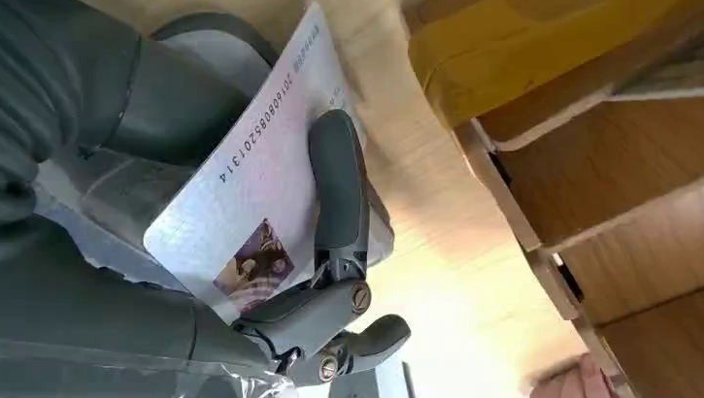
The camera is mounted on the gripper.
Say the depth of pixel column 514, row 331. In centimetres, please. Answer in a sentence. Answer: The z-distance from the camera to pixel column 514, row 331 is 35.0 centimeters.
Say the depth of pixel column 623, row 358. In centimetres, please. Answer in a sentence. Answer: The z-distance from the camera to pixel column 623, row 358 is 15.8 centimeters.
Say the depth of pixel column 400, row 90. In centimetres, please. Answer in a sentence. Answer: The z-distance from the camera to pixel column 400, row 90 is 16.0 centimeters.
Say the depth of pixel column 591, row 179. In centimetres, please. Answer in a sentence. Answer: The z-distance from the camera to pixel column 591, row 179 is 10.4 centimeters.
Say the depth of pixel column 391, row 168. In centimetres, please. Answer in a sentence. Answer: The z-distance from the camera to pixel column 391, row 168 is 18.9 centimeters.
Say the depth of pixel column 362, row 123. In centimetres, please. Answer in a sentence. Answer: The z-distance from the camera to pixel column 362, row 123 is 16.8 centimeters.
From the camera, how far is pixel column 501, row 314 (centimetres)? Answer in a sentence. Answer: The distance between the camera and pixel column 501, row 314 comes out to 32.1 centimeters.
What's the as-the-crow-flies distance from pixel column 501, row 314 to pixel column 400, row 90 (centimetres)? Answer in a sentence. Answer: Between pixel column 501, row 314 and pixel column 400, row 90, the distance is 22.6 centimeters.
